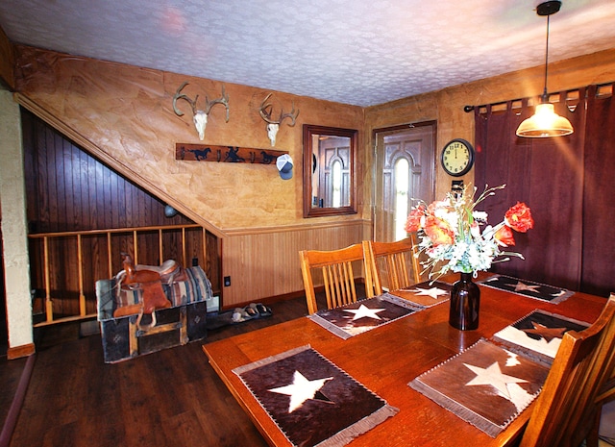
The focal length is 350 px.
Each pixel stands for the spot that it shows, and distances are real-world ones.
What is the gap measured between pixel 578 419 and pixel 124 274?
294 cm

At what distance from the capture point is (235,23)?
86.8 inches

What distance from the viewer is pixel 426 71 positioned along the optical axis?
3139 millimetres

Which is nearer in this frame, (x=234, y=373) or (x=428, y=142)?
(x=234, y=373)

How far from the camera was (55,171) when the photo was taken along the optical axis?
3.20m

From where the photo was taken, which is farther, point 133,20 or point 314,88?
point 314,88

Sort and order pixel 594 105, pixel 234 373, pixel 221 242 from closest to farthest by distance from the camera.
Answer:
1. pixel 234 373
2. pixel 594 105
3. pixel 221 242

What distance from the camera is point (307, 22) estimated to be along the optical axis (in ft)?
7.19

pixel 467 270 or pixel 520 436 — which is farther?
pixel 467 270

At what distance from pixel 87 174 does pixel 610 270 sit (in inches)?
176

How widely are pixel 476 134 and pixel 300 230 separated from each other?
2134 mm

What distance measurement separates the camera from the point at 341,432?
0.93 meters

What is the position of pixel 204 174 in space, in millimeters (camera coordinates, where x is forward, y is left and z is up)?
(3539, 1044, 495)

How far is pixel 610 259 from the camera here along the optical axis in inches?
102

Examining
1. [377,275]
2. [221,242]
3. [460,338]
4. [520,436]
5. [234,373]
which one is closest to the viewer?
[520,436]

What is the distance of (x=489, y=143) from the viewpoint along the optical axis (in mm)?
3221

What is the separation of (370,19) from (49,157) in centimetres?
297

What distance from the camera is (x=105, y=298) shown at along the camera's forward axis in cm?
267

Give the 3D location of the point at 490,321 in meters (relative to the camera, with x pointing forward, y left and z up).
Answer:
(1.63, -0.85, -0.46)

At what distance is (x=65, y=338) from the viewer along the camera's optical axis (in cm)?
313

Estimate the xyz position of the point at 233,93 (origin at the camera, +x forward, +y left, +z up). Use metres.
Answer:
(3.60, 0.76, 1.34)

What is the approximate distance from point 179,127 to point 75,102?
833mm

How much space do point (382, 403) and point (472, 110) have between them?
10.4 ft
